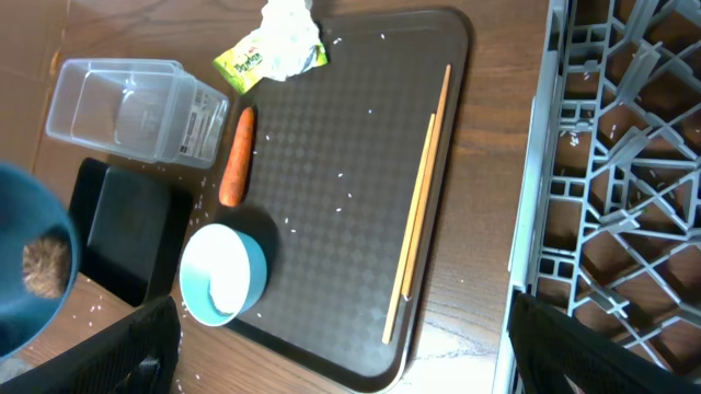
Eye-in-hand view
Query: Would you disagree or agree with calling it a mistake to say the soft tissue is left of the gripper from the camera's view?
Result: disagree
Query: Relative to the carrot, is steering to the left a move away from or toward it?
Result: toward
Query: If the hand sits mid-frame, which side of it, left or right, has less room to spare because of the bowl @ (222, 255)?
Result: left
Query: Reading the image line by line, starting at the top like a page of text, which of the carrot or the soft tissue comes later?
Result: the carrot
